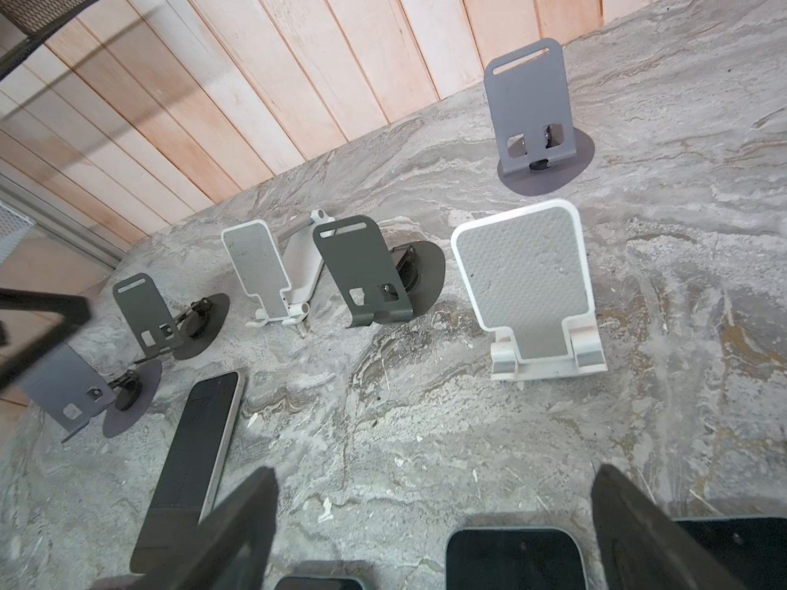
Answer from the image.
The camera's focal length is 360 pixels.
Q1. Ignoring left-right and up-down, how far ahead of the fingers along the gripper's pointing direction is the white phone stand at (520, 250) in inches?
A1. 4.4

Q2. Left or right of the gripper: the white phone stand at (520, 250)?
A2. right

Q3. Tell me how far into the scene the dark phone at (769, 550) sits, measured from the camera. (Unit: inches)
A3. 5.7

Q4. Checking alignment with the dark phone at (769, 550): does the arm go left or right?
A4. right

